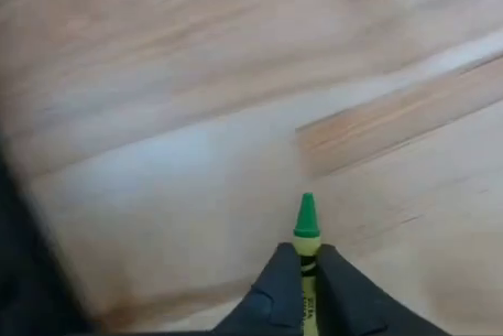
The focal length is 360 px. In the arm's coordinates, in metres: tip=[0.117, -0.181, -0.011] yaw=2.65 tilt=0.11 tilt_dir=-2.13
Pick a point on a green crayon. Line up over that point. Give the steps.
Green crayon: at (307, 225)
Where the gripper would land: (313, 263)
Gap right in the image ≈ -0.002 m
Gap up in the image ≈ 0.015 m
Image right, in the arm's axes = (cos(yaw), sin(yaw)) = (cos(2.65), sin(2.65)) = (-0.882, 0.472)
Image up, in the arm's axes = (-sin(yaw), cos(yaw)) = (-0.472, -0.882)
Move = gap right × image right + gap up × image up = -0.002 × (-0.882, 0.472) + 0.015 × (-0.472, -0.882) = (-0.005, -0.014) m
Goal = tip + move = (0.117, -0.181) + (-0.005, -0.014) = (0.112, -0.195) m
Length of the move = √((-0.005)² + (-0.014)²) = 0.015 m
Already lined up (within 0.02 m)? 0.015 < 0.02, so yes
